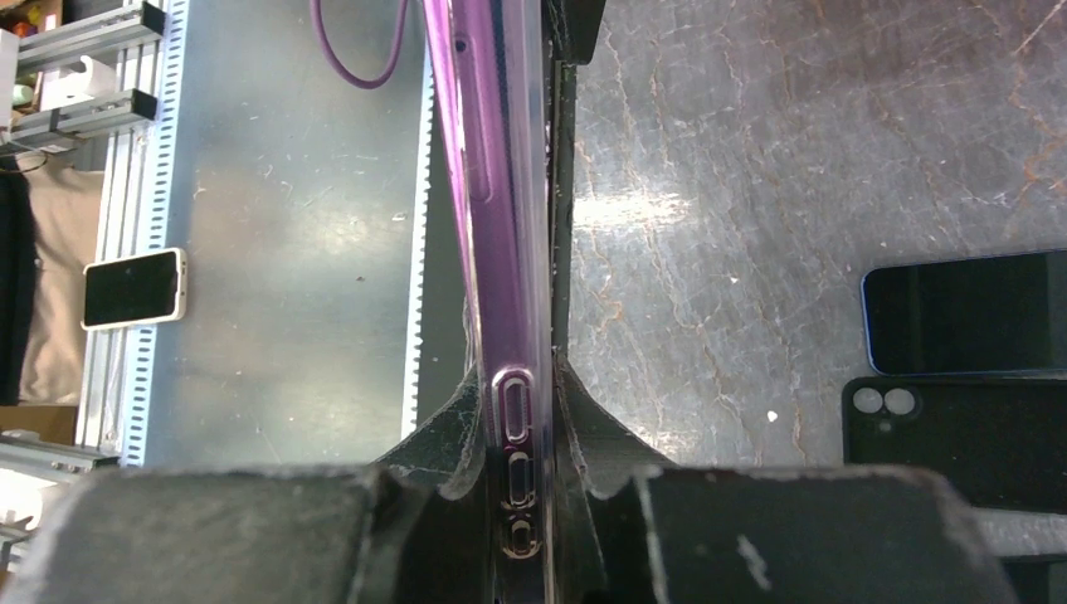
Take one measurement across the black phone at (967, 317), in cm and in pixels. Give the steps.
True size ≈ 7.0 cm
Edges: (963, 261), (971, 372)
Size in the image = √((971 - 963)² + (372 - 261)²) = 111 px
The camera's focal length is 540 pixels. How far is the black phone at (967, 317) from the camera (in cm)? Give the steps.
Distance = focal length · true size / size in the image = 540 · 7.0 / 111 = 34.1 cm
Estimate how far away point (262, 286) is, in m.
0.558
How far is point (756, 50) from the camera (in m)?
0.400
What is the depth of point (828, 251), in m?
0.371
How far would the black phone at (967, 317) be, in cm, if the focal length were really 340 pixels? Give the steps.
Distance = focal length · true size / size in the image = 340 · 7.0 / 111 = 21.4 cm
